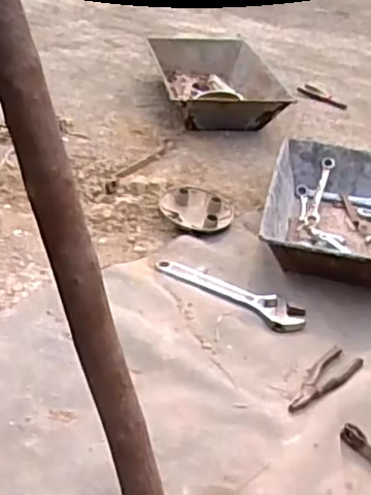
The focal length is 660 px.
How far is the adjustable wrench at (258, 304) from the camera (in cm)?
116.1
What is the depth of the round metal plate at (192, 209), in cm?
137.6
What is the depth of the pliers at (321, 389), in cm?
98.9
